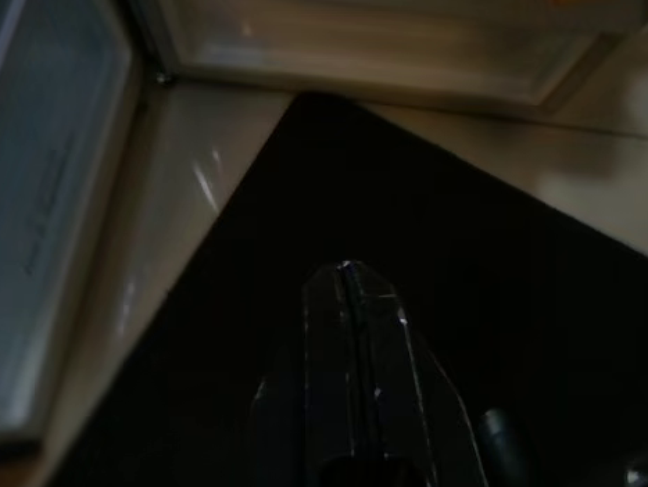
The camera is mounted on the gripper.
30cm: is the surface at (124,211) farther than that from the camera? Reply YES or NO.
YES
40cm: is the surface at (569,203) farther than that from the camera? Reply YES or NO.
YES
14cm: is the surface at (333,380) farther than that from the camera? Reply YES or NO.
NO
100cm: is the surface at (131,247) farther than that from the camera? Reply YES or NO.
NO
40cm: is the surface at (423,149) farther than that from the camera? Reply YES or NO.
YES
100cm: is the surface at (10,290) farther than that from the camera? Reply YES or NO.
NO
